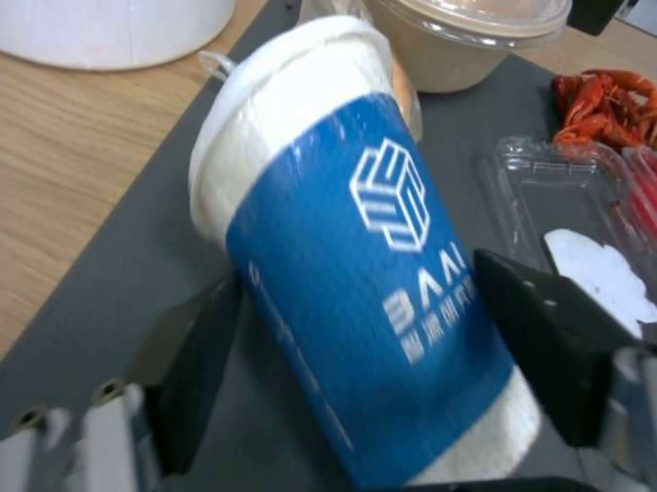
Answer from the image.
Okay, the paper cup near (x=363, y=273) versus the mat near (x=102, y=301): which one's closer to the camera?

the paper cup

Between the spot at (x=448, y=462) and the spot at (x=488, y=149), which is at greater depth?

the spot at (x=488, y=149)

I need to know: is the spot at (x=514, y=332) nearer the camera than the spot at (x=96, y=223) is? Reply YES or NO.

YES

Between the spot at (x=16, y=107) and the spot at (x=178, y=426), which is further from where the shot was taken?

the spot at (x=16, y=107)

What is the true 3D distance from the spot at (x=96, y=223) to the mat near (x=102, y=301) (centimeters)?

3.4cm

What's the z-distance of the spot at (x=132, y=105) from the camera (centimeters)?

19.6cm

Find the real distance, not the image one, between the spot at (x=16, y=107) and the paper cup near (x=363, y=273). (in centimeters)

20.4cm

